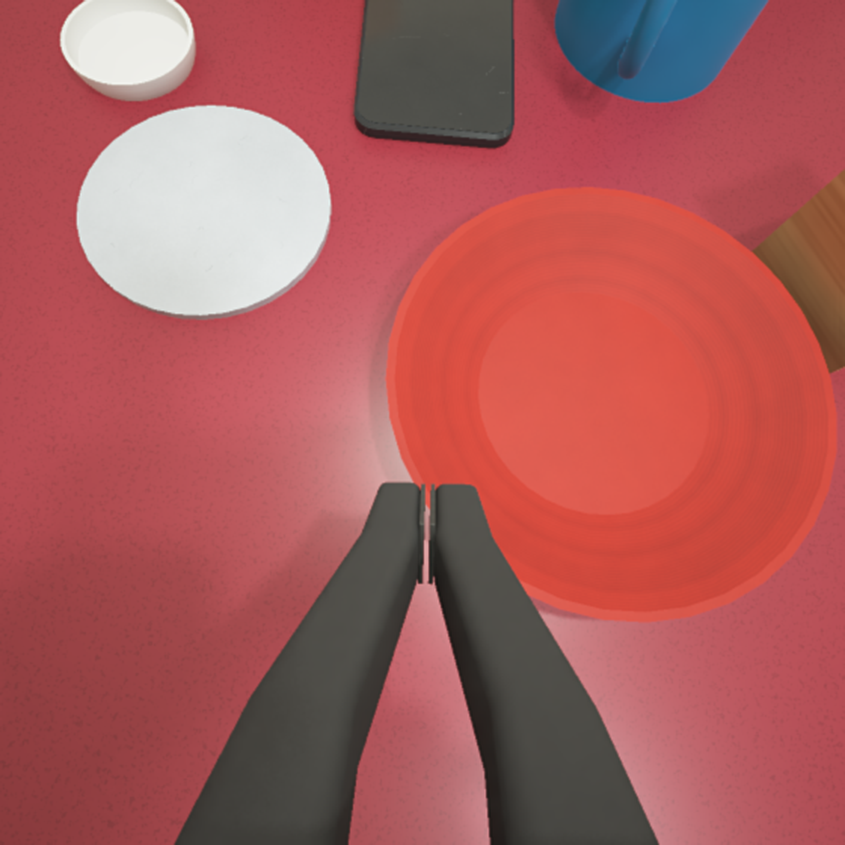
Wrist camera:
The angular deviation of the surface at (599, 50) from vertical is 1°.
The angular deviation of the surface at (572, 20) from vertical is 1°.
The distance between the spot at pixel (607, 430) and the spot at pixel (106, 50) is 10.7 inches.
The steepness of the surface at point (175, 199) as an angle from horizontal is 0°.
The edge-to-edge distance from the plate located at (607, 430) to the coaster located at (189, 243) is 1.9 inches.
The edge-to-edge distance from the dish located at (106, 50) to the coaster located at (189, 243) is 0.5 inches.
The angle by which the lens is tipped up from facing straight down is 16°.
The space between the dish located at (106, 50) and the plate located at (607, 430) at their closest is 5.7 inches.
